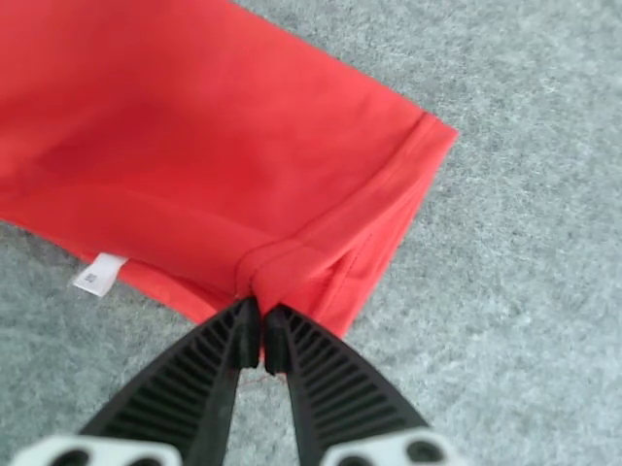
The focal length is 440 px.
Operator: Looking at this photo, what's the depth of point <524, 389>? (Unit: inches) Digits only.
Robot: 8.5
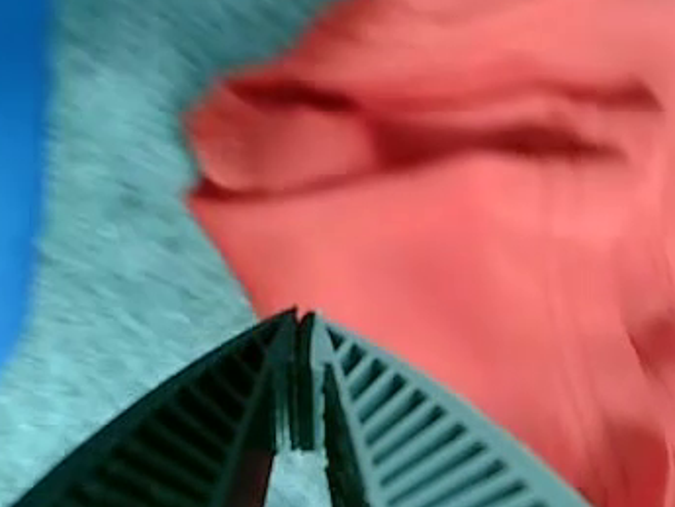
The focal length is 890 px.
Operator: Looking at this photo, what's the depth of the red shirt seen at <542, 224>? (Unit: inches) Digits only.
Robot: 6.9
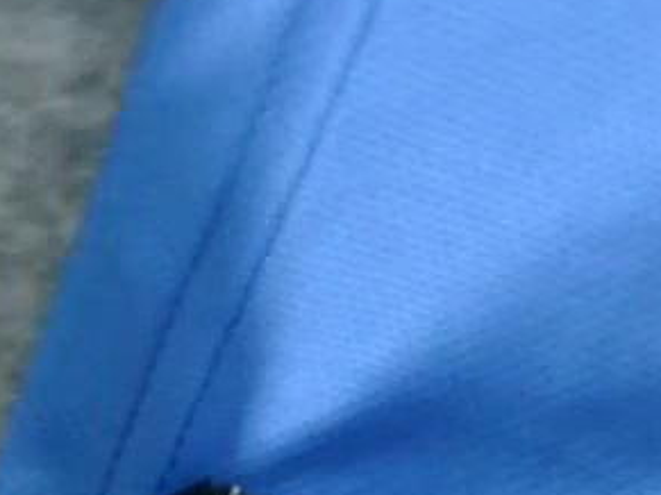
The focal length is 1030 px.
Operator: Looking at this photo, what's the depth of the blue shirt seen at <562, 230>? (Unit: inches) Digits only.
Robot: 5.0
